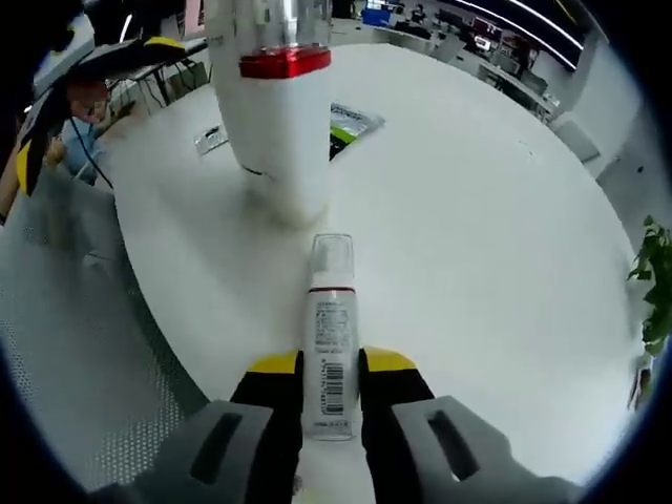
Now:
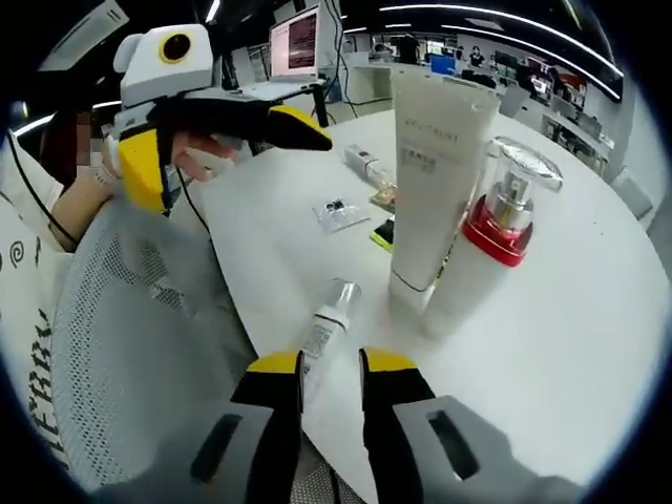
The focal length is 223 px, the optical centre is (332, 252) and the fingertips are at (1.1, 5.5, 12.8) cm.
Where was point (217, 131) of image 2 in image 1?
[107, 76]
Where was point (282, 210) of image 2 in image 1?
[170, 147]
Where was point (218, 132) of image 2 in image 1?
[108, 76]
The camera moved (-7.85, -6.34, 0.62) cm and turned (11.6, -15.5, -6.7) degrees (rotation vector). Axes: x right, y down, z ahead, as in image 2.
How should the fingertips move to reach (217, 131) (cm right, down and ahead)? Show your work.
Same point in image 1: (107, 76)
Lens distortion: too large to triangulate
Depth: about 13.5 cm
Right of the camera: about -8.8 cm
Down from the camera: about -9.2 cm
Offset = (right, down, depth) - fingertips = (-8.8, -9.2, 13.5) - (1.1, 5.5, 12.8) = (-9.9, -14.7, 0.7) cm
Between the fingers? no
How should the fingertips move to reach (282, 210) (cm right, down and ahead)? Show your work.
Same point in image 1: (170, 147)
Lens distortion: too large to triangulate
Depth: about 32.3 cm
Right of the camera: about -7.4 cm
Down from the camera: about -6.2 cm
Offset = (right, down, depth) - fingertips = (-7.4, -6.2, 32.3) - (1.1, 5.5, 12.8) = (-8.5, -11.7, 19.5) cm
Between the fingers? no
